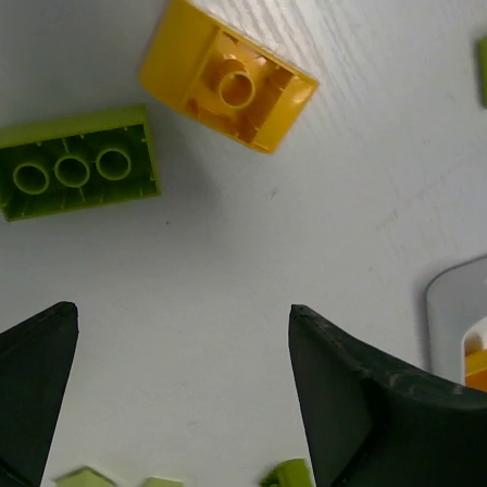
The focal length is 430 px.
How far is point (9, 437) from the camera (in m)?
0.10
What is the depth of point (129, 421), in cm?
30.2
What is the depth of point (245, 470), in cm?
36.3
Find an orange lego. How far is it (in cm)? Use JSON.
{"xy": [202, 67], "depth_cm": 14.2}
